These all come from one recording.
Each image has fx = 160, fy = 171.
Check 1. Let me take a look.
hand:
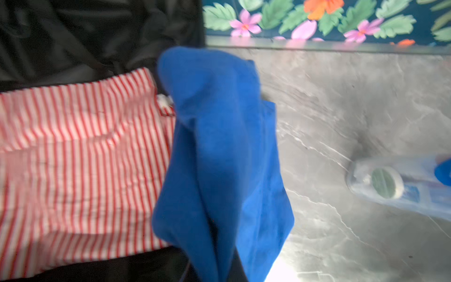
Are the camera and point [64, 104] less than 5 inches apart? Nope.
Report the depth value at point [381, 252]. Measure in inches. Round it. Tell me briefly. About 11 inches from the camera.
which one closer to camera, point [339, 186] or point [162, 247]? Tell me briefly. Should be point [162, 247].
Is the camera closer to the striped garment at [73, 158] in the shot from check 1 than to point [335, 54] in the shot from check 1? Yep.
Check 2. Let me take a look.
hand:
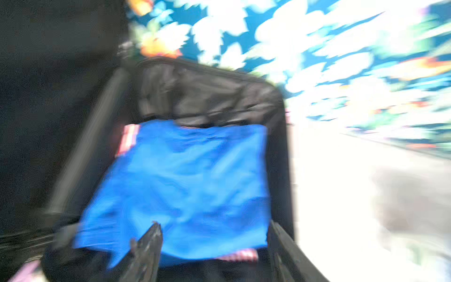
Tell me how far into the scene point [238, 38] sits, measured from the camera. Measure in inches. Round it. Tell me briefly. Roughly 12 inches.
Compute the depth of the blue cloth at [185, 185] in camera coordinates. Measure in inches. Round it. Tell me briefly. Roughly 11 inches.
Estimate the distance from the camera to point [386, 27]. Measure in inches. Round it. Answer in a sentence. It's roughly 10 inches from the lens.
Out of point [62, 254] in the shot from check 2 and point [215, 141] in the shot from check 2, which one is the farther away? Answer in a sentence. Point [215, 141] in the shot from check 2 is more distant.
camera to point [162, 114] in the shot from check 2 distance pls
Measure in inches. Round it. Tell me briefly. Estimated at 14 inches.
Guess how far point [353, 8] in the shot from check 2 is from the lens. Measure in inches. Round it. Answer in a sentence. The camera is 9 inches from point [353, 8] in the shot from check 2.
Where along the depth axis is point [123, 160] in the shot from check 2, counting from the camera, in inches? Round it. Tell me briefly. Depth: 11 inches.
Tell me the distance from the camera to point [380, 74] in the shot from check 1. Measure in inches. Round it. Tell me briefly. 13 inches or so.
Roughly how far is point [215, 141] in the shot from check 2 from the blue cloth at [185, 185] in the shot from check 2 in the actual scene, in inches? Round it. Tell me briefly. 4 inches
